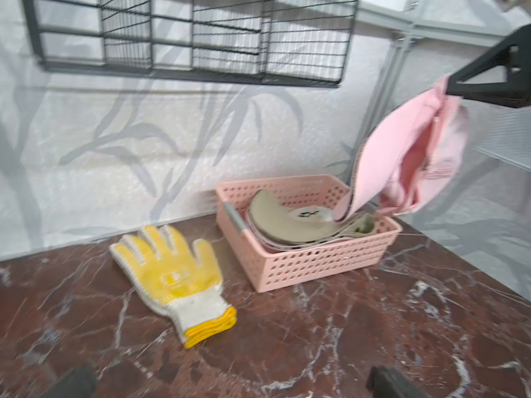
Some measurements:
Query: In the photo, is the basket @ (x=273, y=270) right or left of the glove?
Result: Right
Query: Do you think the glove is narrow enough for the gripper fingers if they open to 3 inches? Yes or no?
Result: No
